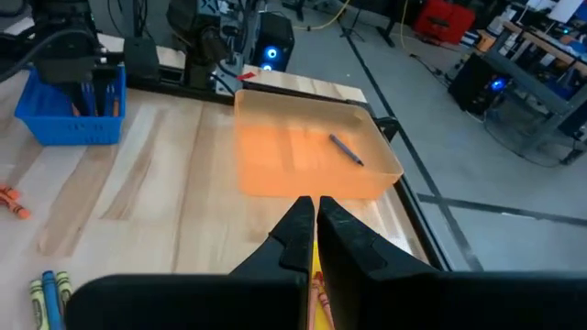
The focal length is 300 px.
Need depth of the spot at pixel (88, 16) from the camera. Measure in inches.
13.9

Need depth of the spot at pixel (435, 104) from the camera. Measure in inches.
123.4

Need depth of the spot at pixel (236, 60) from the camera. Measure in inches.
25.7

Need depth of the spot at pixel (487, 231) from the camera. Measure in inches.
73.2

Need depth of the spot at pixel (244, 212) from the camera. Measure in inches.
16.0

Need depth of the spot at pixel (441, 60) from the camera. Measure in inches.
169.3

